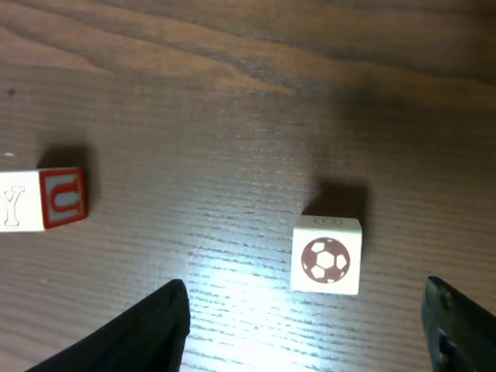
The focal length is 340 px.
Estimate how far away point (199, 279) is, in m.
0.18
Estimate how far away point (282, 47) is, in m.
0.17
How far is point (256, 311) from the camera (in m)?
0.18
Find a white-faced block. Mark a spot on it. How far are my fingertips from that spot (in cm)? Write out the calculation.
Where the fingertips would meet: pixel (298, 307), depth ≈ 9.5 cm
White-faced block: pixel (326, 265), depth ≈ 14.6 cm
Ahead = object depth − fingertip depth = 14.6 − 9.5 = 5.1 cm
Right of the fingertips ≈ 1.2 cm
Down from the fingertips ≈ 0.0 cm
Total distance = √(ahead² + right² + down²) = √(5.1² + 1.2² + 0.0²) = 5.2 cm
